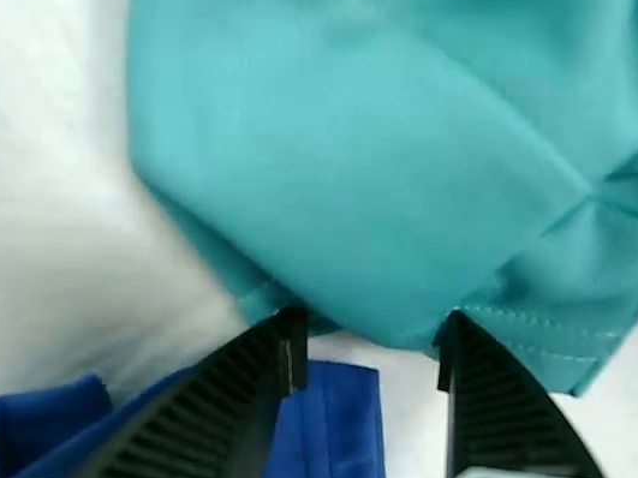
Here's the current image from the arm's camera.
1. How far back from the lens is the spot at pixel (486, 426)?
Approx. 8.9 centimeters.
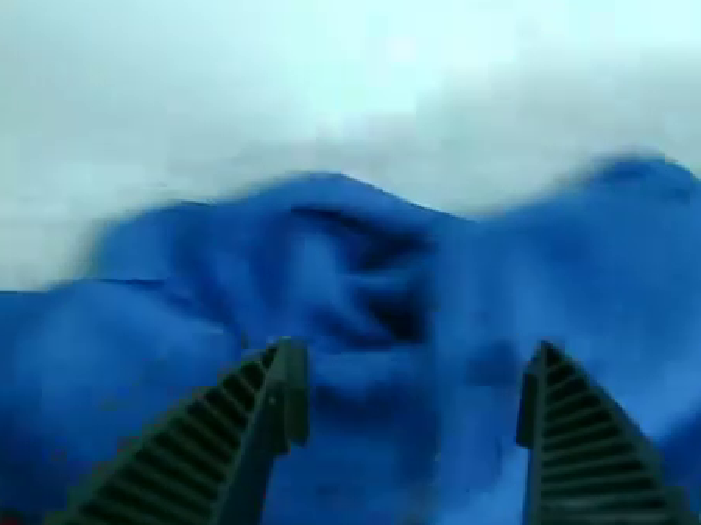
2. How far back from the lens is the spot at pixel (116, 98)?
Approx. 16.3 centimeters.
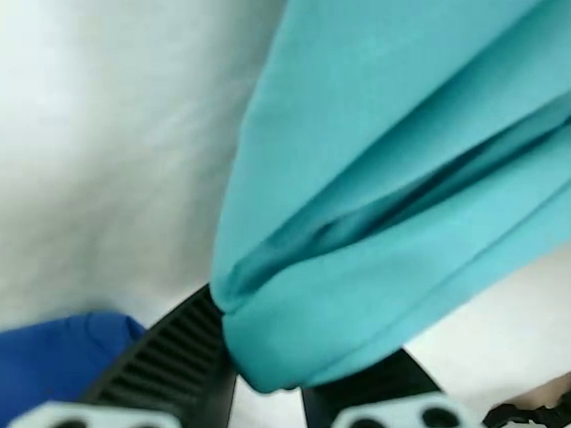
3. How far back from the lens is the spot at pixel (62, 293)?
Approx. 12.7 centimeters.
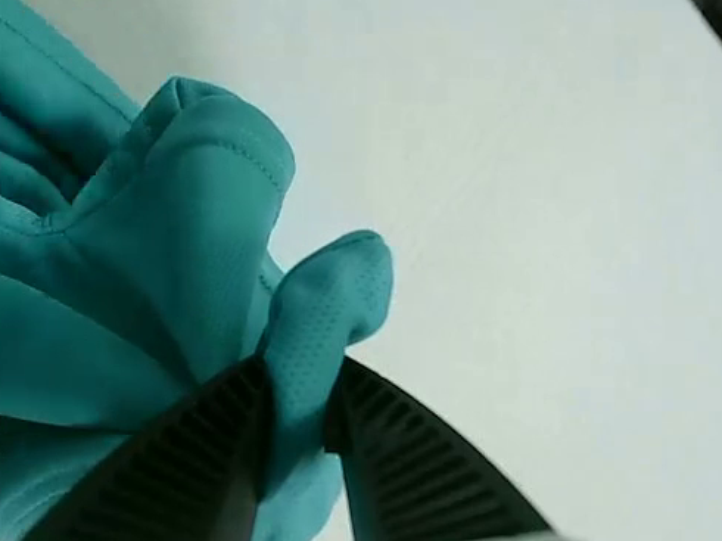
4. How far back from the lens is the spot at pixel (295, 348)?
Approx. 12.8 centimeters.
